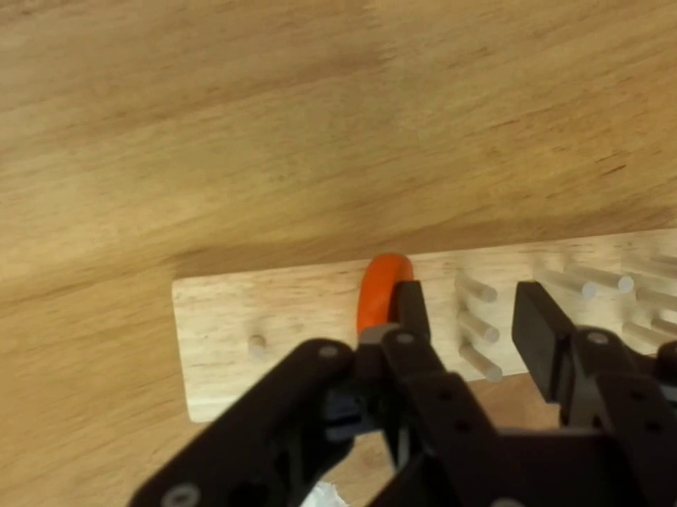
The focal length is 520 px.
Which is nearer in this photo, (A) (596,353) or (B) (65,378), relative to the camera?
(A) (596,353)

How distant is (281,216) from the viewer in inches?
7.88

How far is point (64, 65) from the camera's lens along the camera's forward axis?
0.609 feet

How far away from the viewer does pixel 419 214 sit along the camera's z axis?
20.7 cm

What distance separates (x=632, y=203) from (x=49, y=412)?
24.9 centimetres

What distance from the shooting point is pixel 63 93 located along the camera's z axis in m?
0.187

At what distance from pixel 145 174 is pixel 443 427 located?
0.489 ft

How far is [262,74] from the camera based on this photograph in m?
0.194

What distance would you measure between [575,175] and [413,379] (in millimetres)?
153

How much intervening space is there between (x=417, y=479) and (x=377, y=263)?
0.361ft

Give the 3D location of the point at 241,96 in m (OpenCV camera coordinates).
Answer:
(-0.035, -0.058, 0.194)

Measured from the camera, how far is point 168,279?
7.78 inches

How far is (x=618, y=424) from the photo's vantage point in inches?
3.35

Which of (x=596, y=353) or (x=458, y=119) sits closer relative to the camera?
(x=596, y=353)

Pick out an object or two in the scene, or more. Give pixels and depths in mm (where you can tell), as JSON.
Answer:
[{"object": "wooden board", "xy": [248, 334], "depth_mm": 192}, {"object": "orange ring", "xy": [381, 283]}]

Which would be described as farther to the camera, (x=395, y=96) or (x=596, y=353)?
(x=395, y=96)

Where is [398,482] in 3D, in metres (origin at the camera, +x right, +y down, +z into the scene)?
(0.010, 0.038, 0.084)

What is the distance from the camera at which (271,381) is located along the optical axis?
4.27 inches
